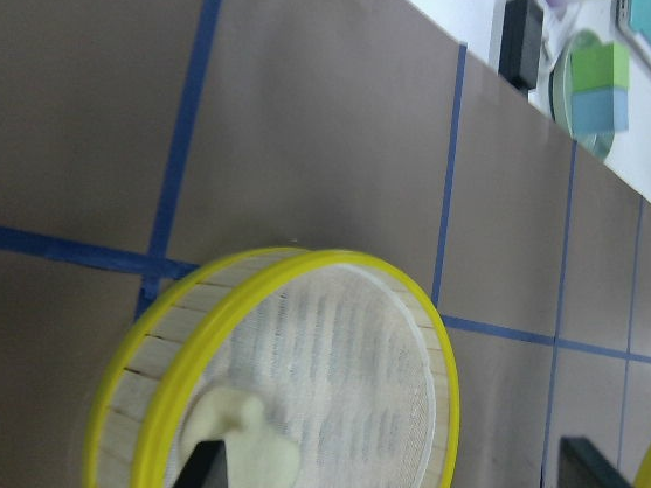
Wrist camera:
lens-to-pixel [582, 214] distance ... 64.2 cm.
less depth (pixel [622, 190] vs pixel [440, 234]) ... Pixel [440, 234].
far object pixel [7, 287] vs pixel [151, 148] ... Pixel [151, 148].
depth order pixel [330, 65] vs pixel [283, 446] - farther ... Pixel [330, 65].
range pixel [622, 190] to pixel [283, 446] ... 63.1 cm.
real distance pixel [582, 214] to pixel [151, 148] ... 53.8 cm.
